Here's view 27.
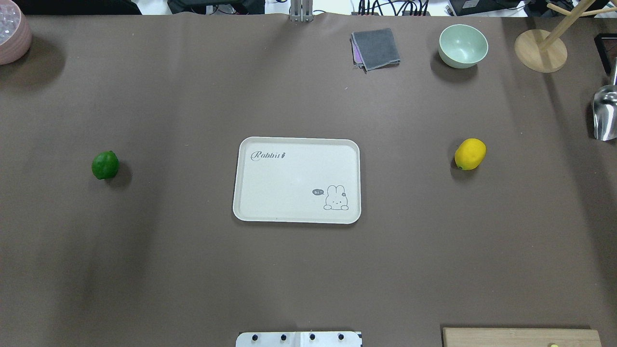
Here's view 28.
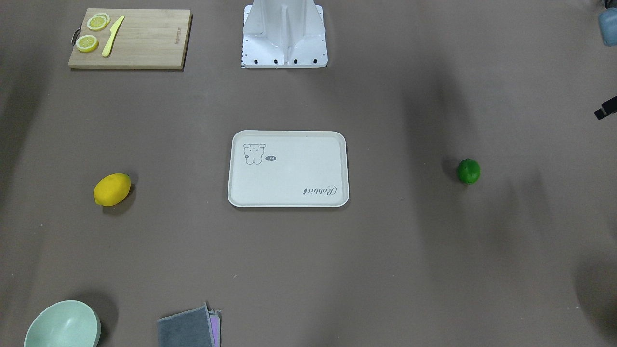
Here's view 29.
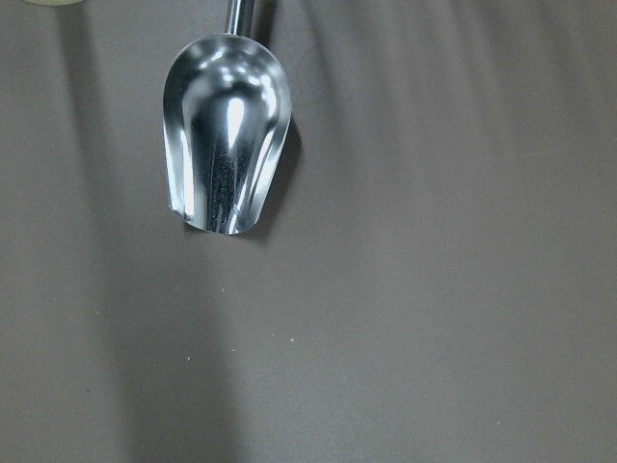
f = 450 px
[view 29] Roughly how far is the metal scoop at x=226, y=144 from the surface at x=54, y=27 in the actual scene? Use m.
0.19m
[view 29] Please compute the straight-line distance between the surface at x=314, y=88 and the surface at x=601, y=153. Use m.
0.25m
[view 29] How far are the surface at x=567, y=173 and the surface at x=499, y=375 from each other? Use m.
0.18m
